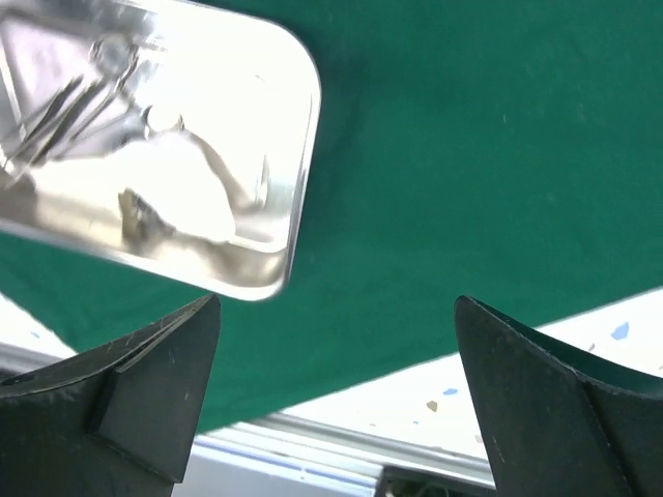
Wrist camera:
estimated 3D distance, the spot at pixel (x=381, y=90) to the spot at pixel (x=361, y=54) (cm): 2.1
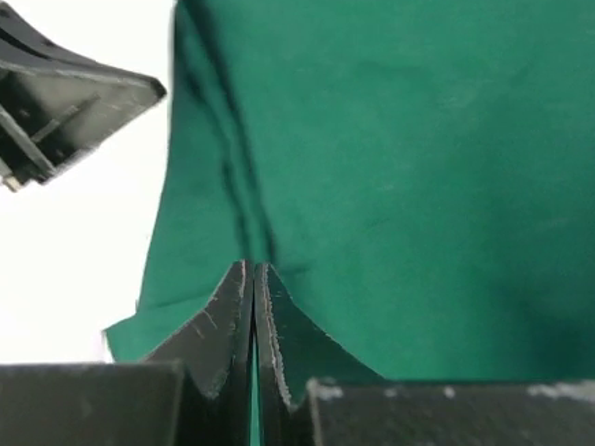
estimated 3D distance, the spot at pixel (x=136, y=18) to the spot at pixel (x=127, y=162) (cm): 13.2
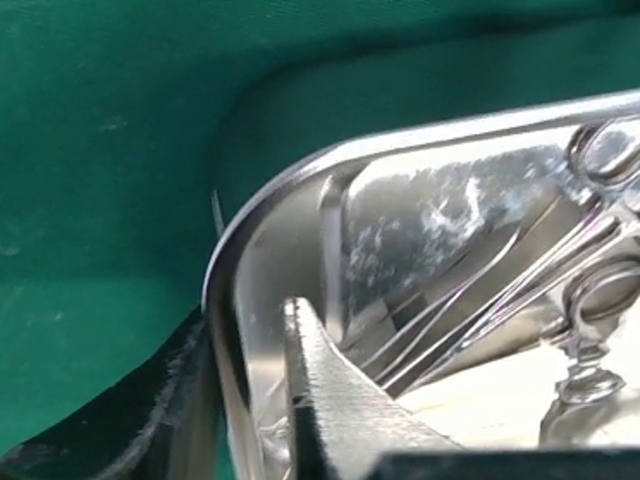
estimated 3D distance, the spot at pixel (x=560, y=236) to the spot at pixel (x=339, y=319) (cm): 6.1
